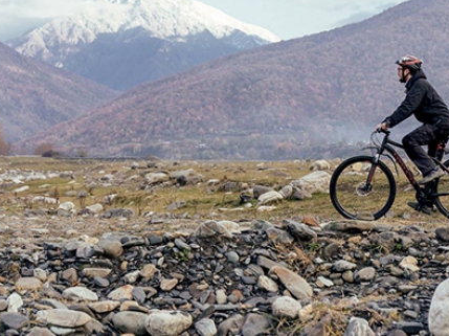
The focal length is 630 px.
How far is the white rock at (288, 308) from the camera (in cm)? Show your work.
Endpoints: (271, 307), (302, 307)
True span ≈ 32.5 cm
Span in pixels = 302 - 271 = 31 px
Distance from the camera = focal length * true span / span in pixels = 630 * 32.5 / 31 = 660.5 cm
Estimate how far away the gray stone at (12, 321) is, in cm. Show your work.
Endpoints: (0, 318), (28, 320)
True span ≈ 29.8 cm
Span in pixels = sqrt((28 - 0)^2 + (320 - 318)^2) = 28 px
Distance from the camera = focal length * true span / span in pixels = 630 * 29.8 / 28 = 670.5 cm
